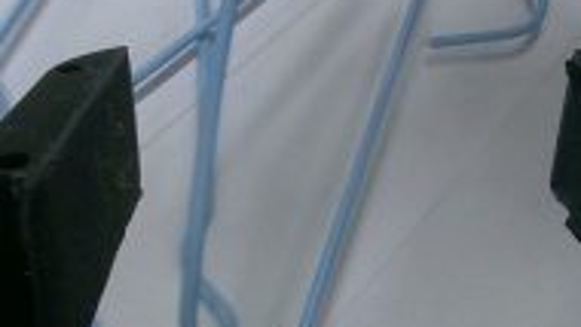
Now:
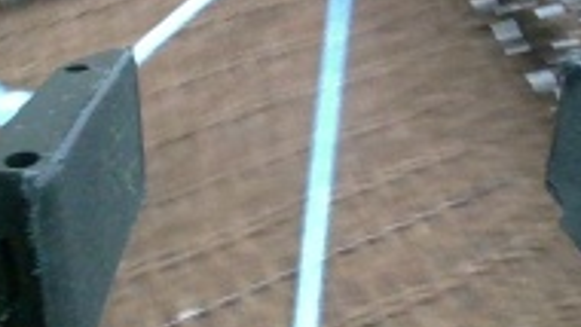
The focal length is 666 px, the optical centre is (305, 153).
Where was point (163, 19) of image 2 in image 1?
out of view
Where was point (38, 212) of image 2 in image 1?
on the gripper
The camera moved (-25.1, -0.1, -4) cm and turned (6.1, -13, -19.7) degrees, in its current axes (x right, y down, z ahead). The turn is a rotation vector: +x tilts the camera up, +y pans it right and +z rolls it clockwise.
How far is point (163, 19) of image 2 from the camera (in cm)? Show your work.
In image 1: out of view, so can't triangulate
Depth by eye ≈ 30.2 cm
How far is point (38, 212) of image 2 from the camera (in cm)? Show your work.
In image 1: it moves with the camera, so can't triangulate
Depth by eye ≈ 7.7 cm
